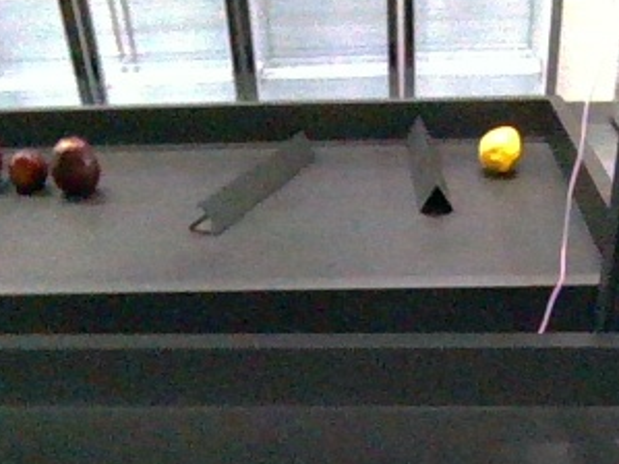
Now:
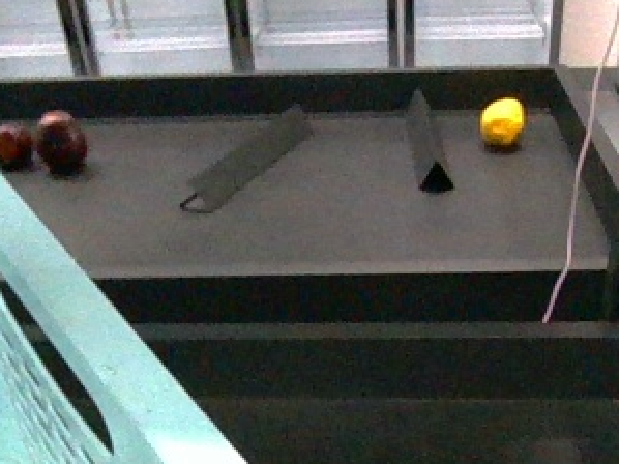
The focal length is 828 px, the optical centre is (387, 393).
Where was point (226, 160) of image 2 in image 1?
[234, 184]
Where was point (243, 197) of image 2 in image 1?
[250, 219]
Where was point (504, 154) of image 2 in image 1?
[501, 179]
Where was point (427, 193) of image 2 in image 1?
[427, 216]
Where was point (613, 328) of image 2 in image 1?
[605, 338]
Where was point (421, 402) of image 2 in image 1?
[422, 409]
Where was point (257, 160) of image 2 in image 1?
[264, 184]
